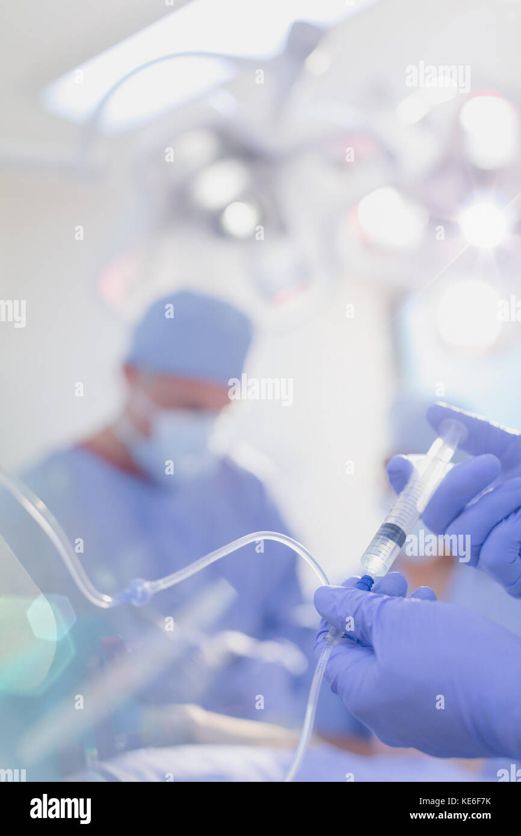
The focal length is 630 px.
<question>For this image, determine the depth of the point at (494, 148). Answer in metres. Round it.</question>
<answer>Around 0.94 m</answer>
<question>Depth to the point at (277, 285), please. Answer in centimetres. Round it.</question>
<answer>Around 103 cm</answer>
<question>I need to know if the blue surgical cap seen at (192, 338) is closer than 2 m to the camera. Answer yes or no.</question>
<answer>Yes</answer>
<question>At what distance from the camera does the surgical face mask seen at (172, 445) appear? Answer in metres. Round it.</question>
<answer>Around 1.02 m</answer>
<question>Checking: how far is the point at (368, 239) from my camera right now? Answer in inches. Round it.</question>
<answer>Around 41 in</answer>
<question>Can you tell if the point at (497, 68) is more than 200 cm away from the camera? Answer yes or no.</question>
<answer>No</answer>
